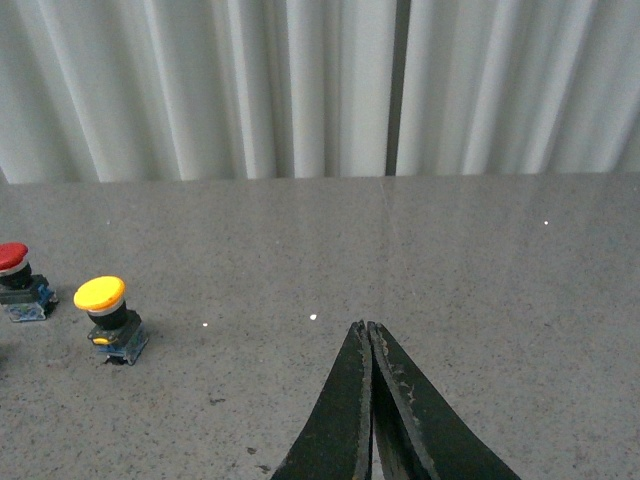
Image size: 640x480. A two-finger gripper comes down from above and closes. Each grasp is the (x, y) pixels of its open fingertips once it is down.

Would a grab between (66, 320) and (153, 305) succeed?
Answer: Yes

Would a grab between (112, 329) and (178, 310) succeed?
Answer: No

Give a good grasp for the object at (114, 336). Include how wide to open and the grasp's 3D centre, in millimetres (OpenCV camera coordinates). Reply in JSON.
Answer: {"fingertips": [[71, 332], [145, 303]], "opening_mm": 61, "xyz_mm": [-182, 63, 342]}

